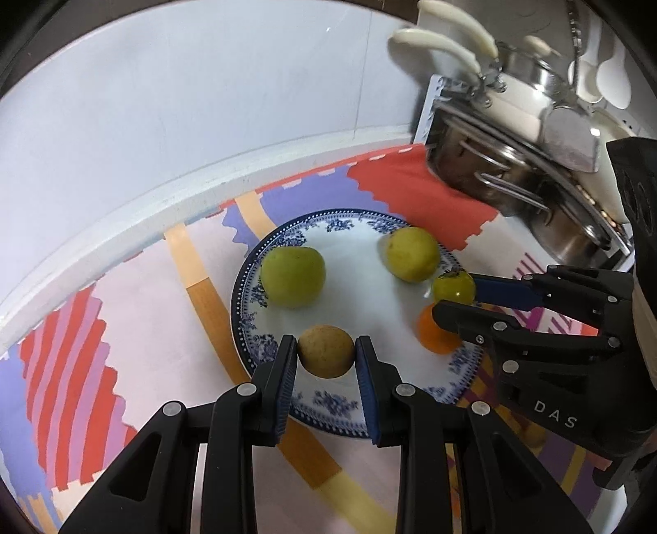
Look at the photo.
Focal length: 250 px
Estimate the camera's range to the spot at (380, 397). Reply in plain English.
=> I'd estimate 75 mm.
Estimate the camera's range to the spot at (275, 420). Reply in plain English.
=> I'd estimate 68 mm.
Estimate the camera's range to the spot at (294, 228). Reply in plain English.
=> I'd estimate 244 mm.
